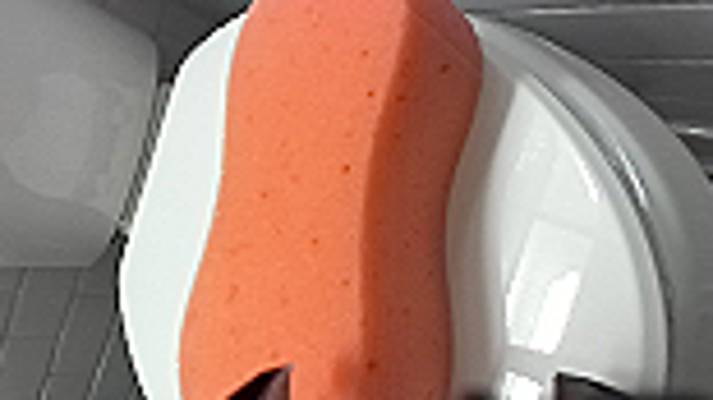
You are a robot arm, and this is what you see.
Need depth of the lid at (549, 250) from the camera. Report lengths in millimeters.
Looks like 157 millimeters.

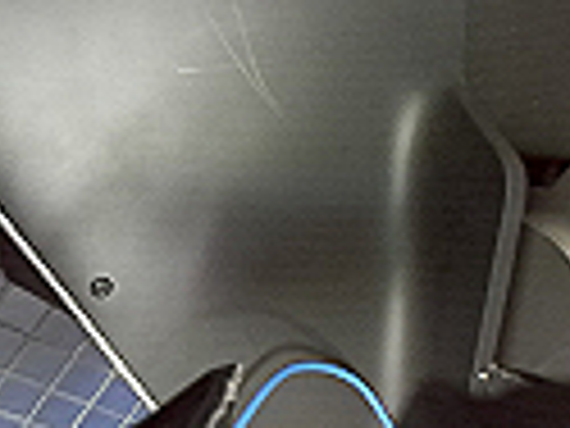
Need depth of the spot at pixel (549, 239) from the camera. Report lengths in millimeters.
Looks like 168 millimeters.

